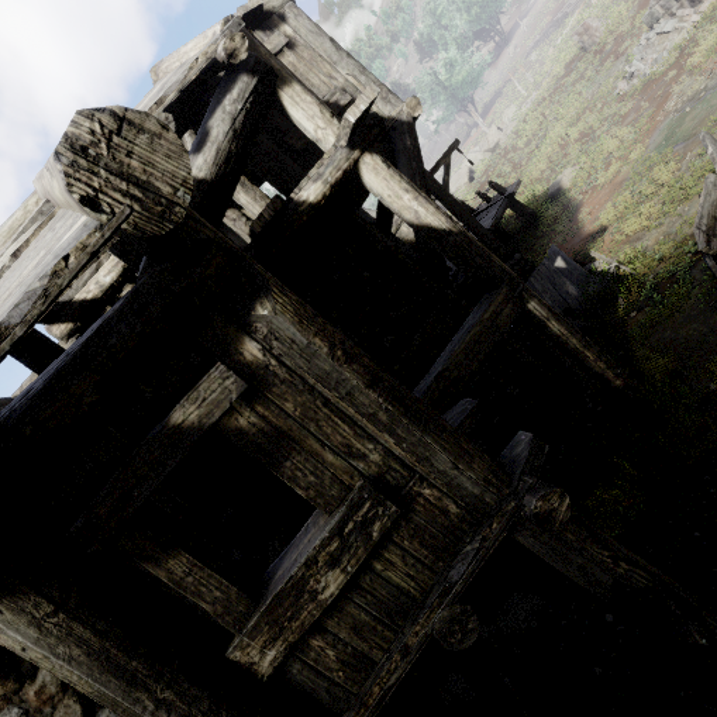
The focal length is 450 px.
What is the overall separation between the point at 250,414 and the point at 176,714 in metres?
1.76

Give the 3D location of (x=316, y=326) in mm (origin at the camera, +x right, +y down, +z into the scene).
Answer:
(-269, -195, 2963)

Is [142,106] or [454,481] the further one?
[142,106]

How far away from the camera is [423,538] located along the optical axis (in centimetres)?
306

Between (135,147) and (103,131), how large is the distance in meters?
0.13

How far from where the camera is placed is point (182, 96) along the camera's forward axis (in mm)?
7252

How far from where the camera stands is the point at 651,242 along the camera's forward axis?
9700 mm

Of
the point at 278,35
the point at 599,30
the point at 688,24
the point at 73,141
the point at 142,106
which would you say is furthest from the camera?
the point at 599,30

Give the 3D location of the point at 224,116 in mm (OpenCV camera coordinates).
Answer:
(-1457, -2622, 5214)

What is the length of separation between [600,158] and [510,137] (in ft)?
49.7

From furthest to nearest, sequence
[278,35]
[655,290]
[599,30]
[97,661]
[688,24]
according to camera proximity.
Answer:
1. [599,30]
2. [688,24]
3. [655,290]
4. [278,35]
5. [97,661]

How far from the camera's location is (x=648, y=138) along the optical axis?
1336cm

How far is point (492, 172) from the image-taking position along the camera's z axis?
2869 cm

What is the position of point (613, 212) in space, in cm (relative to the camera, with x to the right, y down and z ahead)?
(666, -375, 1192)

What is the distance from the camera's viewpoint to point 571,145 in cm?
2045

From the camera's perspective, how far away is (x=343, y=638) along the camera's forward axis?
2903 millimetres

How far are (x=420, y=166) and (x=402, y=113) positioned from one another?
0.94 meters

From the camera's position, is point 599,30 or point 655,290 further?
point 599,30

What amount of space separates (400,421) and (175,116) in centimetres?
665

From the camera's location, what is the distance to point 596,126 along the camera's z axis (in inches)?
743

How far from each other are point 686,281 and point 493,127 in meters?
34.7

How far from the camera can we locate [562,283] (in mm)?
10949

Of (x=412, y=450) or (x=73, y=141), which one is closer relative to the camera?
(x=73, y=141)
